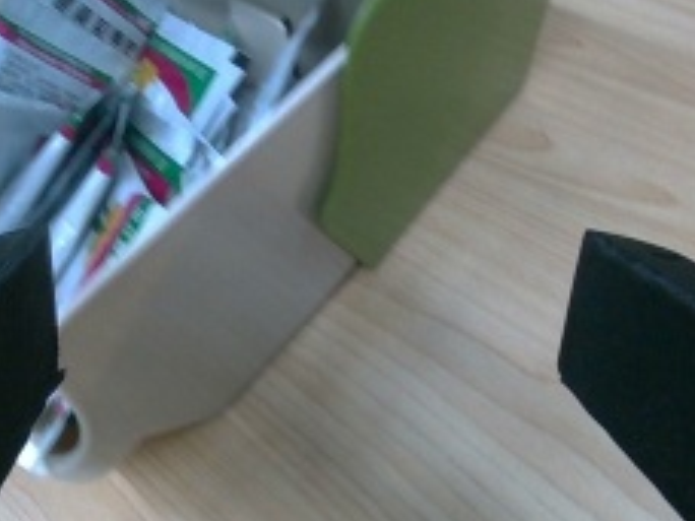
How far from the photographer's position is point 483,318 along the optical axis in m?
0.246

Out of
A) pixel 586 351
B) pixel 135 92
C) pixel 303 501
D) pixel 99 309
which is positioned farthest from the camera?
pixel 135 92

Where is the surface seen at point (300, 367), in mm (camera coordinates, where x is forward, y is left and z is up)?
(235, 17, -37)

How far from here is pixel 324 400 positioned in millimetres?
229

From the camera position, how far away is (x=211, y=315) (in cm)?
17.5

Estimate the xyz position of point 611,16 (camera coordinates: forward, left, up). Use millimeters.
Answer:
(331, -123, 116)

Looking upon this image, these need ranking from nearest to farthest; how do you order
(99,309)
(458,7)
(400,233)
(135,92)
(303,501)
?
(99,309), (458,7), (303,501), (135,92), (400,233)

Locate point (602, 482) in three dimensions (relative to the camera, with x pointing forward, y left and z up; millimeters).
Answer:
(218, -76, -67)

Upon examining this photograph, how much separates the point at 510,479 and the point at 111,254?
140 mm

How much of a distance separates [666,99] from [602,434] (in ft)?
0.509

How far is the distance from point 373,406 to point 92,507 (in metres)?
0.098

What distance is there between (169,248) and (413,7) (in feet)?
0.276

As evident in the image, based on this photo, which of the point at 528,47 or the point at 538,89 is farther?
the point at 538,89

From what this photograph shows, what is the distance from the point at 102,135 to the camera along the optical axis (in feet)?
0.646

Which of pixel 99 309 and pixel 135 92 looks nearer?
pixel 99 309

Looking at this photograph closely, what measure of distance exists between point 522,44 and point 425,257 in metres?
0.090

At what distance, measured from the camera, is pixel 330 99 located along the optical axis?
159mm

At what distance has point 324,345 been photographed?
239 millimetres

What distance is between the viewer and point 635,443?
0.306ft

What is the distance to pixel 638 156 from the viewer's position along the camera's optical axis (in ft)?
0.937

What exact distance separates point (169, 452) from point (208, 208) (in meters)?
0.110

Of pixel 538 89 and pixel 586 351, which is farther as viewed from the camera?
pixel 538 89

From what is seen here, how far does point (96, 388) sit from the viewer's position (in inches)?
5.73
